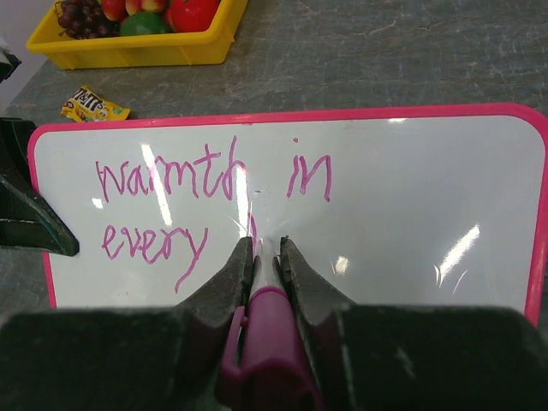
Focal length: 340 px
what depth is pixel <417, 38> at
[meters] 0.43
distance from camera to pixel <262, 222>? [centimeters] 21
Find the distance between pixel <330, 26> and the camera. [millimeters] 479
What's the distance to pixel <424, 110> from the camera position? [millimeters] 171
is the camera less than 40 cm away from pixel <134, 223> yes
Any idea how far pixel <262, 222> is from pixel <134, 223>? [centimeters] 10
